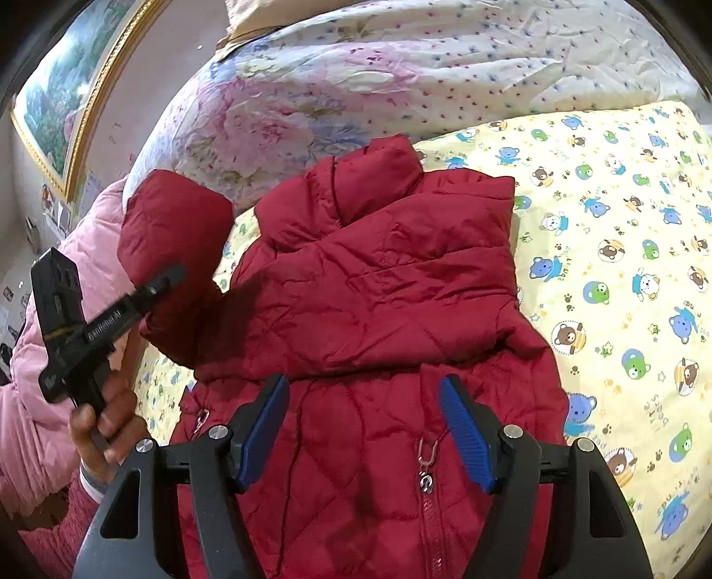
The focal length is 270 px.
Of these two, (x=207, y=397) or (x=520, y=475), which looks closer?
(x=520, y=475)

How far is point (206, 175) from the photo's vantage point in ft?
1.45

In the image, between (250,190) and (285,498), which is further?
(250,190)

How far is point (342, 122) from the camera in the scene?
353mm

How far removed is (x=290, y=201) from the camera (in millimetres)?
369

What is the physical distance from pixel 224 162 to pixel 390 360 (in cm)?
46.4

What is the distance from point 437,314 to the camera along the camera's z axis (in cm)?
21.0

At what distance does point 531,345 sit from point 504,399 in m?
0.04

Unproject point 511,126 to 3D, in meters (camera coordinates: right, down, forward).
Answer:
(0.207, -0.246, 0.278)

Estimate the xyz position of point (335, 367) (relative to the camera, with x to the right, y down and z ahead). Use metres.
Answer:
(-0.021, 0.053, 0.230)

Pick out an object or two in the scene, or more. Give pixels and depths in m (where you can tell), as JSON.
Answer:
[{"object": "bed", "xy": [623, 232]}, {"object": "jacket", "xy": [382, 285], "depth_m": 0.257}]

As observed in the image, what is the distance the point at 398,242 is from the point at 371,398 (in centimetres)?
14.2

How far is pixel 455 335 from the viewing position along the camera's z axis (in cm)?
19.0

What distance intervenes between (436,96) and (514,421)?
39.9cm

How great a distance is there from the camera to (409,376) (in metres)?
0.21

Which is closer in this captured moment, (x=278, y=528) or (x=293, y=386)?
(x=278, y=528)

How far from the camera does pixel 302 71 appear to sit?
0.936 feet

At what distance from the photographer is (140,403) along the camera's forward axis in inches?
18.49
